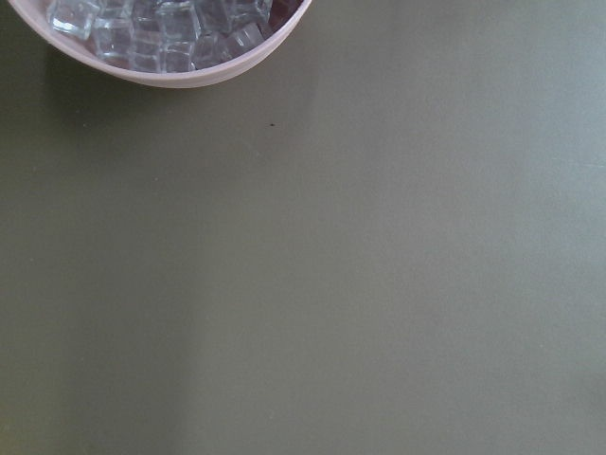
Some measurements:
**Question:** Distance from camera to the point at x=311, y=407: does it exceed 40 centimetres? Answer in JSON.
**Answer:** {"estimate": false}

**Question:** Estimate the distance from the camera to the point at x=47, y=150. (in cm) A rough figure will do. Answer in JSON.
**Answer:** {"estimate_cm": 33}

**Question:** distance from camera to the point at x=84, y=164 in cm? A rough figure will do. Answer in JSON.
**Answer:** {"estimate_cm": 33}

**Question:** distance camera the point at x=167, y=212
(in cm) A rough figure will do. Answer in JSON.
**Answer:** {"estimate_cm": 34}

**Question:** Between the point at x=446, y=51 and the point at x=311, y=407, what's the distance in cm? A rough figure will do. Answer in JSON.
**Answer:** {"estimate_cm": 30}

